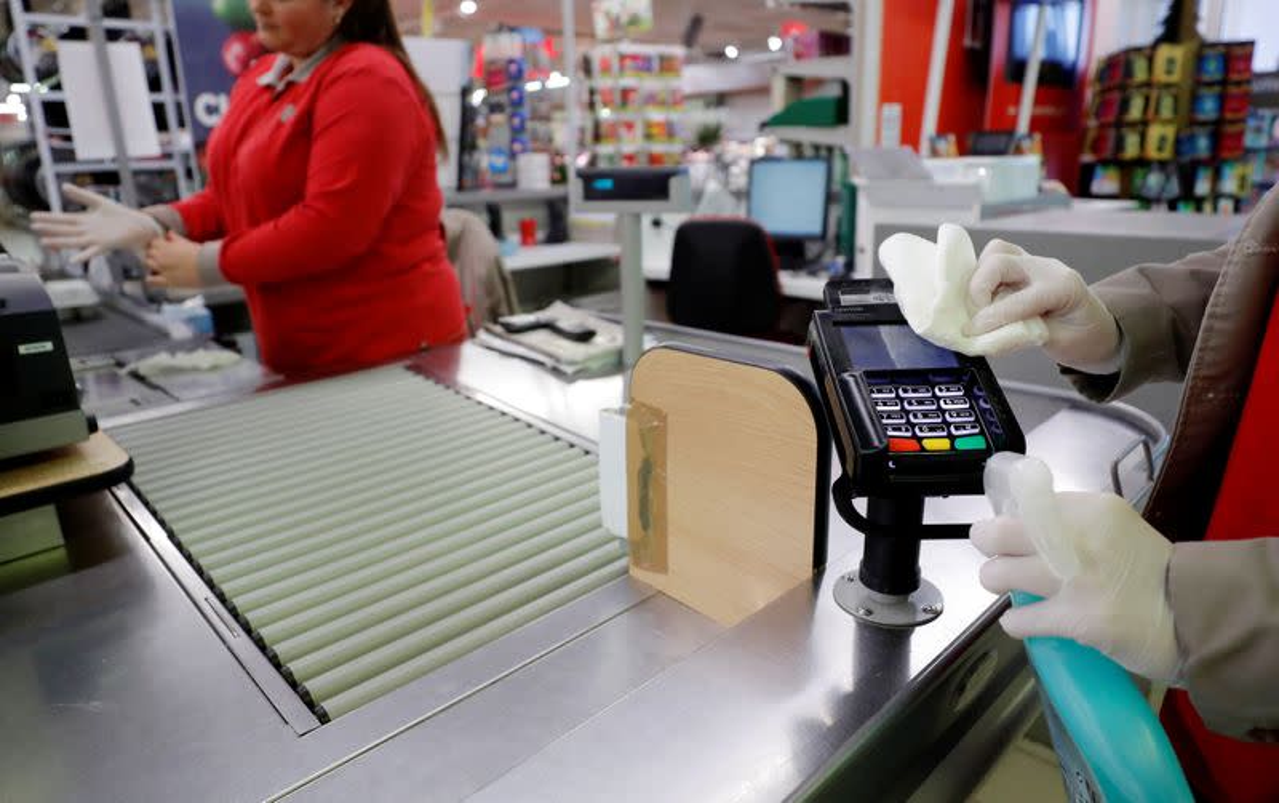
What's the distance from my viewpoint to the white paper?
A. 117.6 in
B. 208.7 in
A. 117.6 in
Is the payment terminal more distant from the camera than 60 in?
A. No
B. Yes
A. No
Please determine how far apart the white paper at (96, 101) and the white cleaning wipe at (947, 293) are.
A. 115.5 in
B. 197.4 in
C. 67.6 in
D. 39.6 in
A. 115.5 in
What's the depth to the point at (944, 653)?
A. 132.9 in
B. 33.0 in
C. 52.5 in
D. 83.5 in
B. 33.0 in
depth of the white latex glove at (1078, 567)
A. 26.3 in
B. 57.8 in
A. 26.3 in
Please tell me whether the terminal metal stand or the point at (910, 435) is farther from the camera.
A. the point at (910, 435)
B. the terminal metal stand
B. the terminal metal stand
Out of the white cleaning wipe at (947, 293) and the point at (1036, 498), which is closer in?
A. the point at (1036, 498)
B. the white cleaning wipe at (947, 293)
A. the point at (1036, 498)
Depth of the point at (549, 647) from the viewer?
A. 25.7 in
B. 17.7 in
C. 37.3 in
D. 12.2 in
C. 37.3 in
